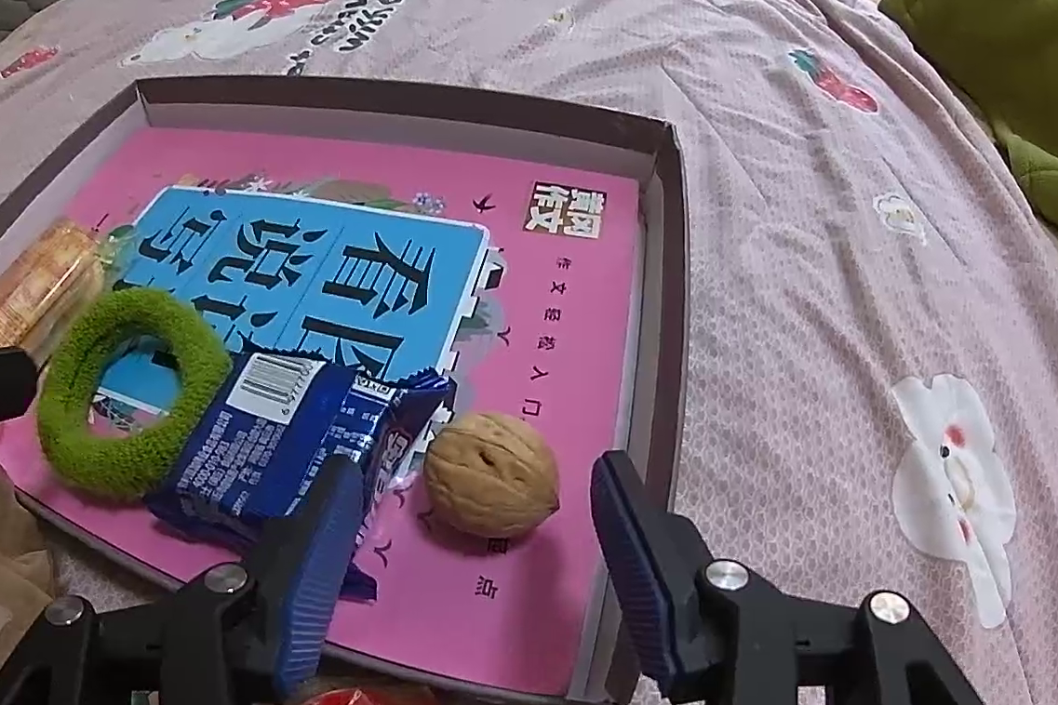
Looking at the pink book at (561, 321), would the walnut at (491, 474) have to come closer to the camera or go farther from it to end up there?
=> Farther.
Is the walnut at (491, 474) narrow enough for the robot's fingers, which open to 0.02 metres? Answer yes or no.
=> No.
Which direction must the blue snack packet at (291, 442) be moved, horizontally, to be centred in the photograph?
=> Right.
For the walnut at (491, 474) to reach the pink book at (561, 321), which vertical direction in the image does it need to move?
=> Up.
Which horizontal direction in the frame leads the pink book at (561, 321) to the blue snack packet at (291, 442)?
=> Left.
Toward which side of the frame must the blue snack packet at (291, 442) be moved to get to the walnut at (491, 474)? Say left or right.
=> Right.
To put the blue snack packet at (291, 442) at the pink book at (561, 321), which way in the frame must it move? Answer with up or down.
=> Up.
